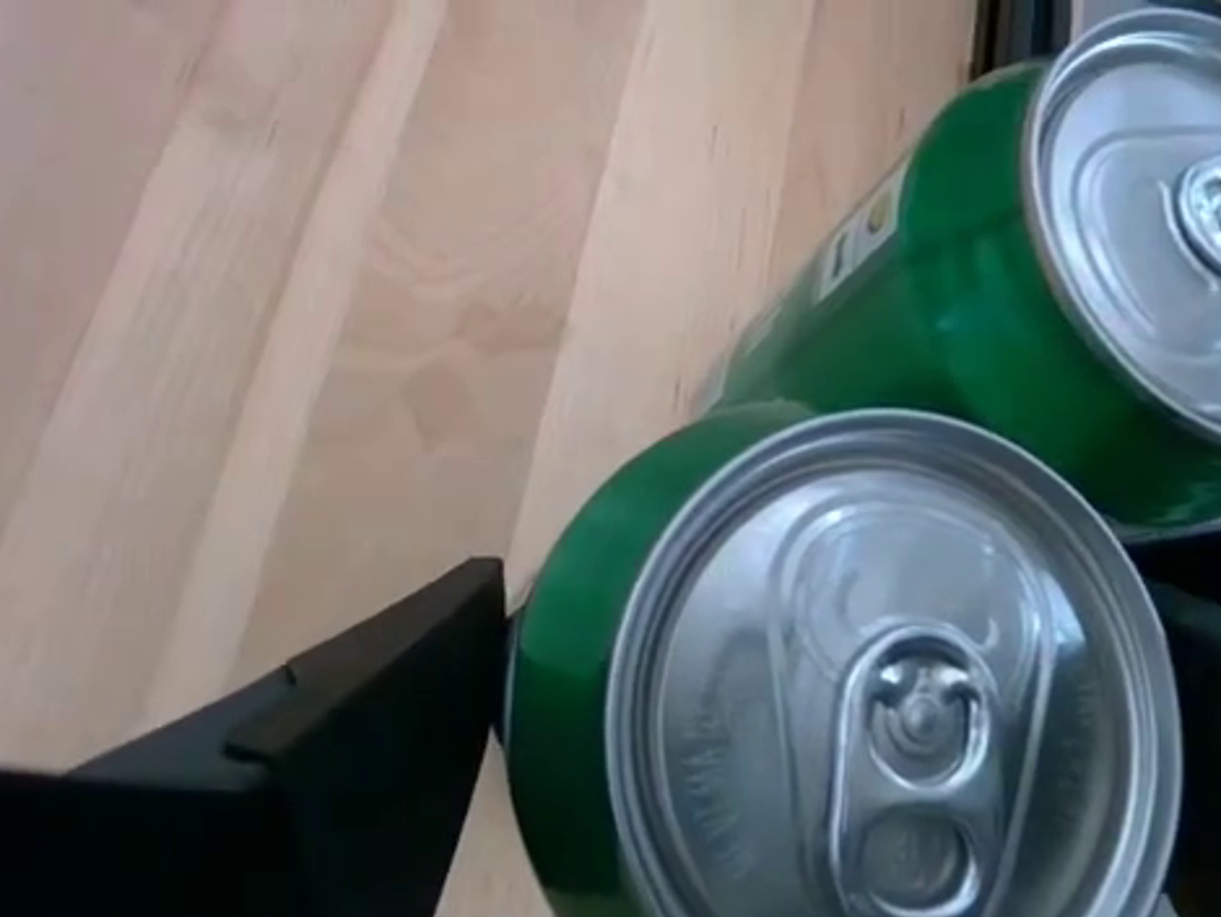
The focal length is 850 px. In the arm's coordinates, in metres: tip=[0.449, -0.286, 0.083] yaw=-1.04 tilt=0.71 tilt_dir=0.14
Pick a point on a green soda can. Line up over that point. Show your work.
Green soda can: at (843, 715)
Going straight down, the gripper lands at: (781, 612)
Error right in the picture ≈ -0.009 m (measured parallel to the ground, though from here the point appears right of the landing spot)
Error up in the picture ≈ -0.013 m
Picture right, in the arm's axes = (cos(yaw), sin(yaw)) = (cos(-1.04), sin(-1.04)) = (0.506, -0.862)
Picture up, in the arm's axes = (-sin(yaw), cos(yaw)) = (0.862, 0.506)
Move = error right × picture right + error up × picture up = -0.009 × (0.506, -0.862) + (-0.013) × (0.862, 0.506) = (-0.016, 0.001) m
Goal = tip + move = (0.449, -0.286) + (-0.016, 0.001) = (0.433, -0.285) m
Distance to move = √((-0.016)² + 0.001²) = 0.016 m
Already lined up (within 0.02 m)? 0.016 < 0.02, so yes
